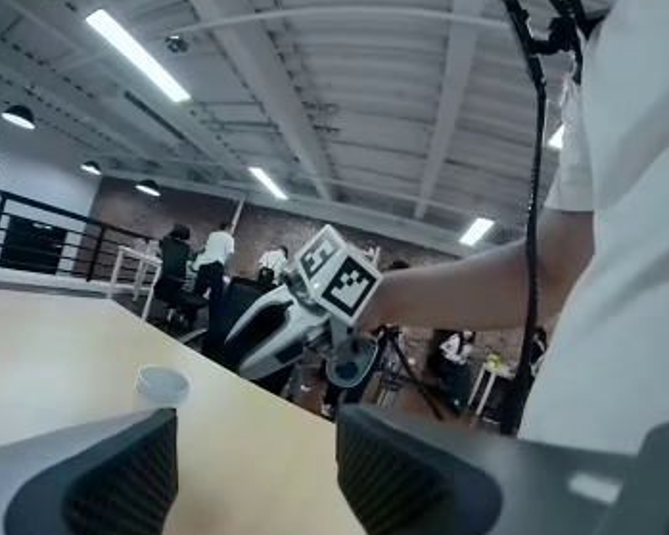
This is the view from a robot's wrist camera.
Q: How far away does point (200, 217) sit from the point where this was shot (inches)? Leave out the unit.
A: 174.0
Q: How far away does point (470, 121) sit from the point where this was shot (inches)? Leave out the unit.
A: 101.7
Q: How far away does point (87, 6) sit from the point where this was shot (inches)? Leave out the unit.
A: 56.7
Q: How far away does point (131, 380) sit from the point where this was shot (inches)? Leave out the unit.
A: 17.9
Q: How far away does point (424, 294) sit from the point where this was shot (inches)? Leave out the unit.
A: 13.7
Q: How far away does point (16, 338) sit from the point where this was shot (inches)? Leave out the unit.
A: 13.3
